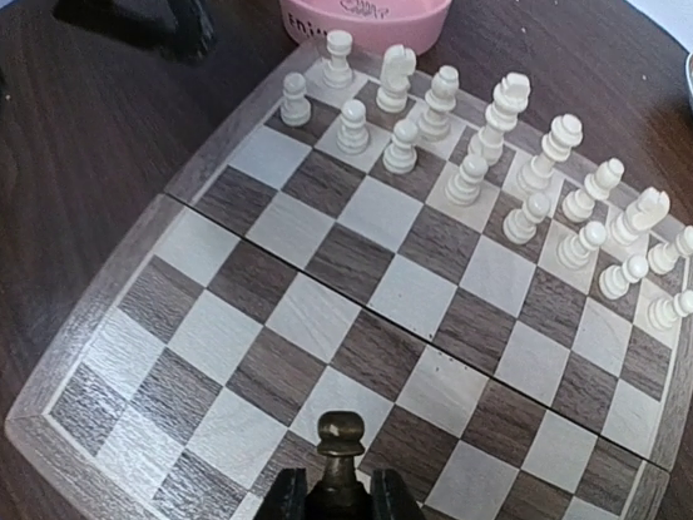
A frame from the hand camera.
- How far back from the lens is pixel [417, 73]? Measure in millimeters. Leave out the unit.
= 232
- Q: distance between pixel [598, 93] and pixel [599, 176]? Measure in millimeters. Leave out the unit.
= 162
- Roughly how far is pixel [417, 73] from pixel [305, 286] in the actual scene? Measure in millimeters. Leave out the unit.
= 146
- How far apart are pixel [494, 129] and pixel [189, 75] in real space, point to point? Measure in millimeters. Leave out the unit.
= 201
- What's the camera's distance to pixel [494, 129]? Measure in millimeters. Leave out the unit.
= 187
- Along the viewing direction, how far away is pixel [625, 167]? Measure in millimeters. Leave out the unit.
= 249
- For pixel [305, 286] and pixel [598, 93], whose distance to the camera is larger?
= pixel [598, 93]
- what depth is pixel [599, 176] at
Measure in millimeters. Leave out the unit.
= 170
